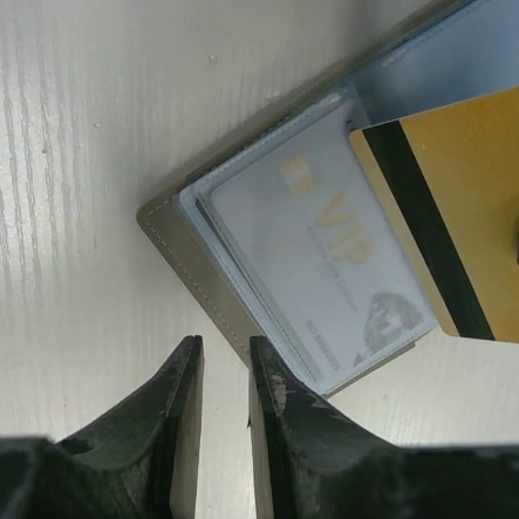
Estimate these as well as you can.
Compared with the fingertips, the tan-gold card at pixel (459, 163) sits off to the side by 6 cm to the right.
